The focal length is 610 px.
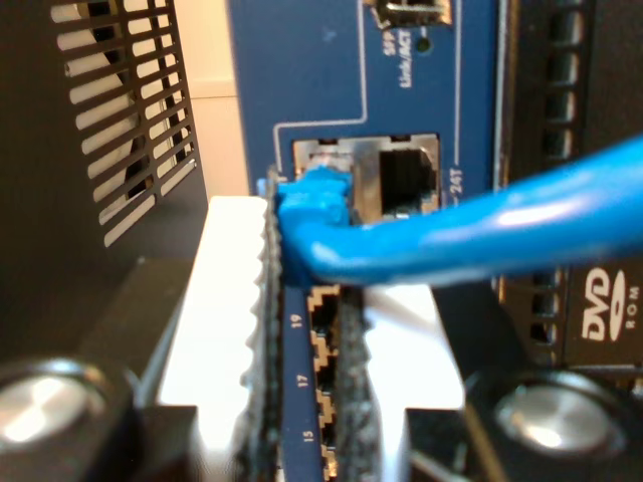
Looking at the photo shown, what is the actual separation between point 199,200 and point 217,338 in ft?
1.650

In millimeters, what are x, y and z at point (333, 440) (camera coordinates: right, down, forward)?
(1, 48, 145)

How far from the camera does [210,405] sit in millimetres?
68

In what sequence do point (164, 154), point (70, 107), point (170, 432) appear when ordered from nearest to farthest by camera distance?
point (170, 432) → point (70, 107) → point (164, 154)

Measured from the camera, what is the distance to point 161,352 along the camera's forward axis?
7.5cm

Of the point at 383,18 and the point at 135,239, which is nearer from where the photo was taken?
the point at 383,18

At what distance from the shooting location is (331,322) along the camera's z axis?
5.11 inches

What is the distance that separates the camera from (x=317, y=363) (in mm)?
134

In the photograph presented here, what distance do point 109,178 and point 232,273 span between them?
33.4 centimetres

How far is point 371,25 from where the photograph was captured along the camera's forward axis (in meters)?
0.104

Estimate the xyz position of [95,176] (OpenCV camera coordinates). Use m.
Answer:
(-0.144, -0.039, 0.380)

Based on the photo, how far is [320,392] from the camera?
0.449 feet

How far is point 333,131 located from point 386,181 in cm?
1.4

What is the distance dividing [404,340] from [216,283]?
1.11 inches

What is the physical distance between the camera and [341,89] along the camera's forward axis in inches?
4.32

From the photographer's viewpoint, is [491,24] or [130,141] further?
[130,141]

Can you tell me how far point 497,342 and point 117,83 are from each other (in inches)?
15.21

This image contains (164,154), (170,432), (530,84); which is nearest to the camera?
(170,432)

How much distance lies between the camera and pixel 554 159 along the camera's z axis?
0.105 metres

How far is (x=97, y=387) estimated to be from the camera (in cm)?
6.2

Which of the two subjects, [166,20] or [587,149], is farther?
[166,20]

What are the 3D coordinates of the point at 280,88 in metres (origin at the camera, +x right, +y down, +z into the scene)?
(-0.009, -0.027, 0.110)
